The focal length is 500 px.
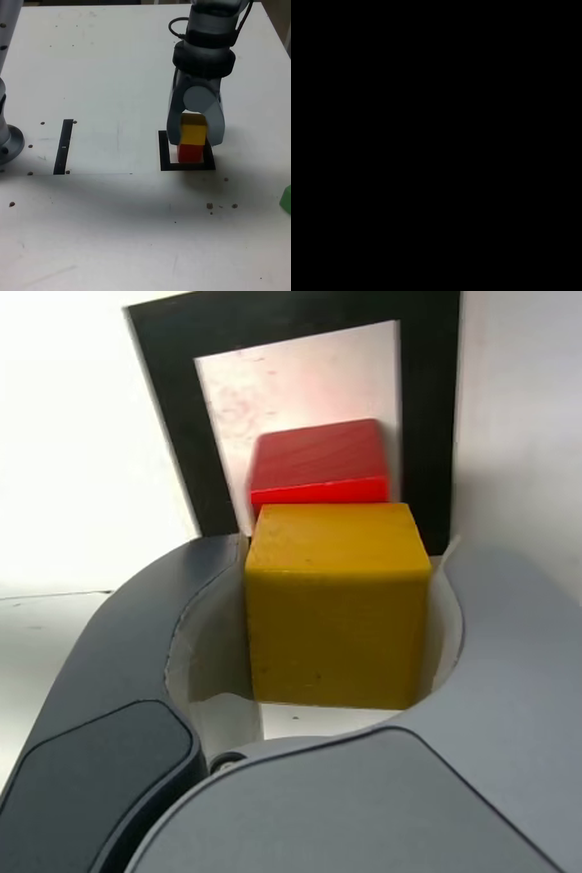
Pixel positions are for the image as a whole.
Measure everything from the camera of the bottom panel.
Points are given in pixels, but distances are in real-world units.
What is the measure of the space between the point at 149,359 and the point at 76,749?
0.433 feet

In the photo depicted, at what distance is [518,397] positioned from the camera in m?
0.161

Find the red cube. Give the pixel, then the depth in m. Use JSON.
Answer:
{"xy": [319, 463], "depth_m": 0.148}

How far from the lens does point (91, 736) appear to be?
0.069 metres

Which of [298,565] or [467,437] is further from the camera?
[467,437]

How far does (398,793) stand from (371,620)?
55mm

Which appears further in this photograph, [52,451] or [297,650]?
[52,451]

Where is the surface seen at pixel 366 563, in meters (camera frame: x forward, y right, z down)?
(0.108, 0.016, -0.004)

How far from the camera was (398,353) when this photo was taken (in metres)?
0.154

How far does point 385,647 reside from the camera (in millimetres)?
111

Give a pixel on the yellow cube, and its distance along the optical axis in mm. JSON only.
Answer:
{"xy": [338, 602], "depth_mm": 107}

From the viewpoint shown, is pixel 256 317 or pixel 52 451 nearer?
pixel 256 317

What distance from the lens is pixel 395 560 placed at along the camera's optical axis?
0.358ft

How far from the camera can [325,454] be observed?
152 mm

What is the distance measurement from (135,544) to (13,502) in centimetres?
5.2

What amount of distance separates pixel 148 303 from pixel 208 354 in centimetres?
2.3

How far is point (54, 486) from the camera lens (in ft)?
0.623

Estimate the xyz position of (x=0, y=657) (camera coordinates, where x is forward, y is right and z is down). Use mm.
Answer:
(264, -161, 42)

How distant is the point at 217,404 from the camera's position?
16.6cm
